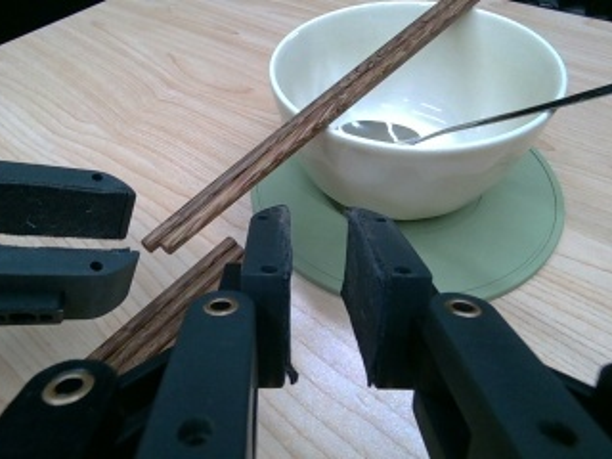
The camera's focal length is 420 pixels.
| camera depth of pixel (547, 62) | 0.178m. |
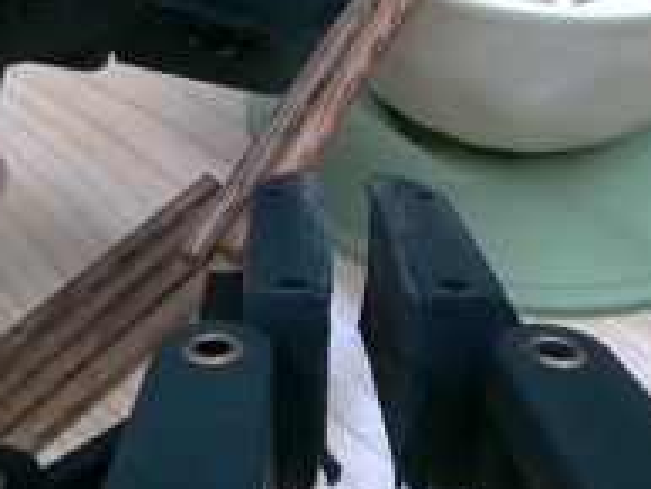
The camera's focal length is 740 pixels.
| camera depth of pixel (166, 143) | 0.213m. |
